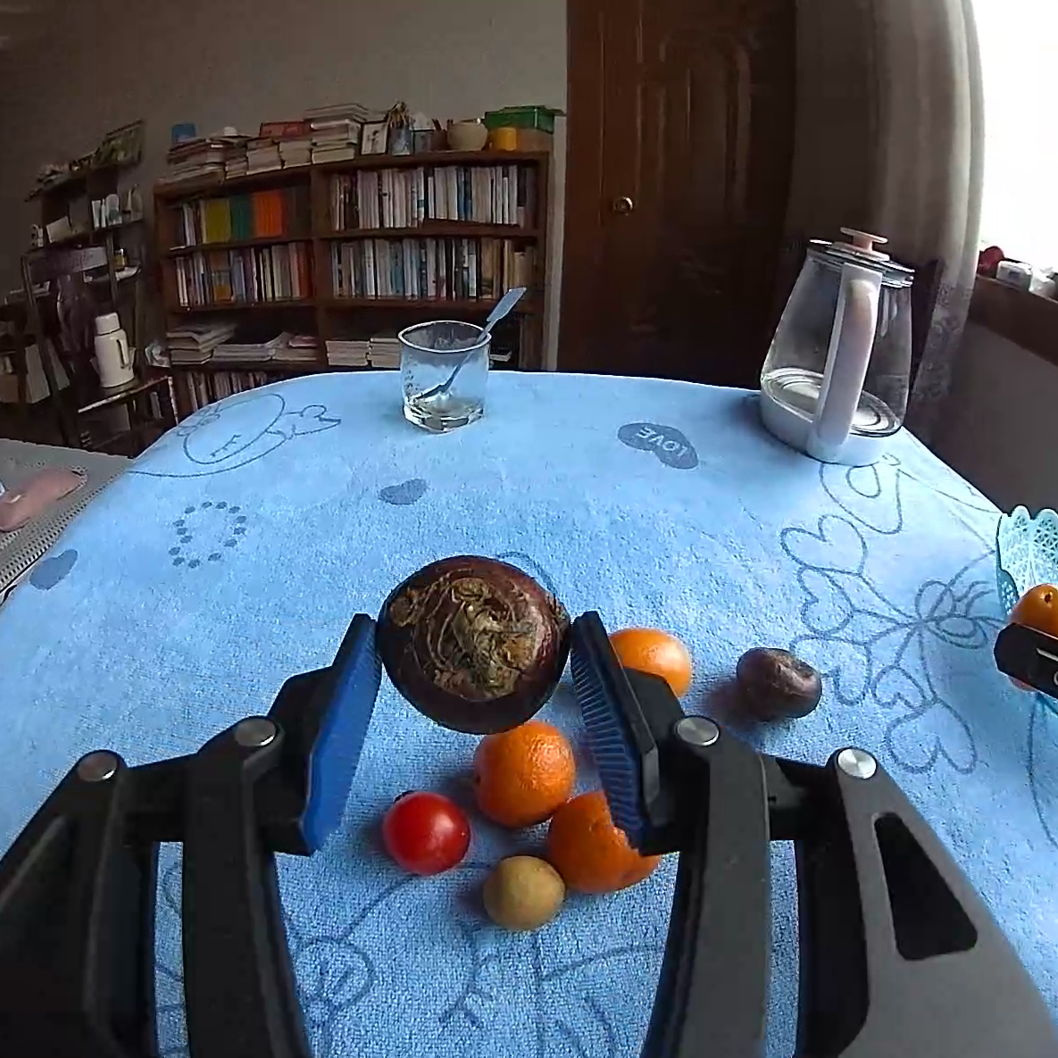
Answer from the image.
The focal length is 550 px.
Raising the minimum range of a depth filter until one of the dark brown round fruit seen at (473, 640) or the bookcase is dropped, which goes first? Return JSON.
Answer:
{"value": "the dark brown round fruit"}
If the small orange seen at (523, 770) slides left in the image, does the sideways gap between it and the bookcase get smaller? Return JSON.
Answer:
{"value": "yes"}
Which side edge of the frame is the bookcase farthest from: left or right? Return JSON.
Answer:
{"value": "right"}
Sorting objects by depth in ascending order, with depth measured from the camera, which comes last, the bookcase or the small orange seen at (523, 770)? Return JSON.
Answer:
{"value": "the bookcase"}
Sorting items by how far they are from the camera, closest first, does the small orange seen at (523, 770) come after the dark brown round fruit seen at (473, 640)? Return JSON.
Answer:
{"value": "yes"}
